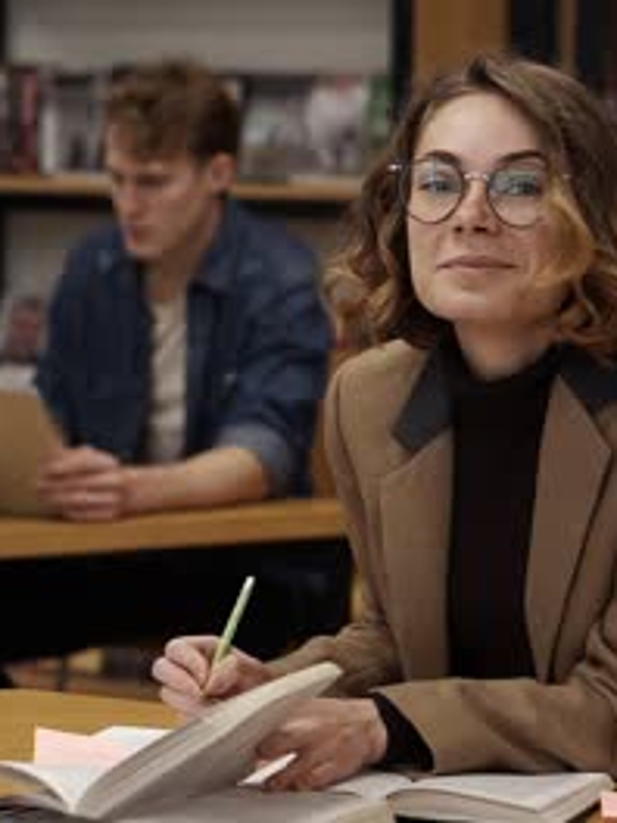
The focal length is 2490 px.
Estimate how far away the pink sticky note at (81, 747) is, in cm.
214.6
